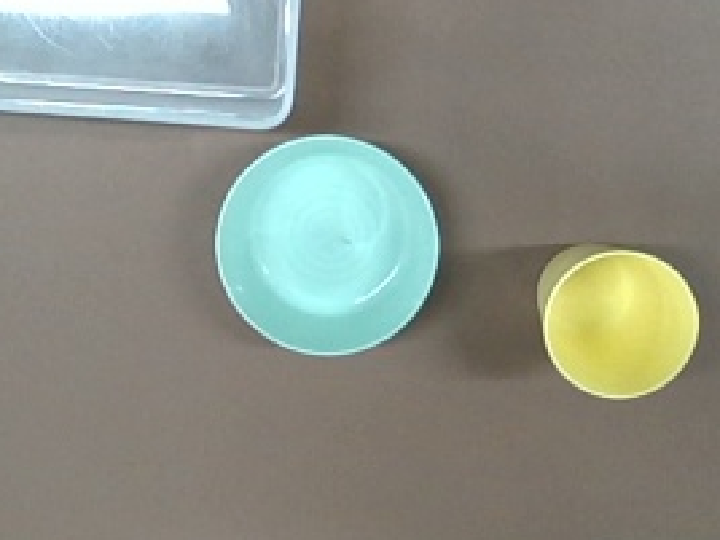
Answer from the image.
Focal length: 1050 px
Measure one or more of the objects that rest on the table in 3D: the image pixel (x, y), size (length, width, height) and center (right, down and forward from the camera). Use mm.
yellow cup: [616, 323]; [79, 75, 80]; [128, 22, 561] mm
turquoise bowl: [326, 245]; [119, 117, 28]; [-19, -14, 582] mm

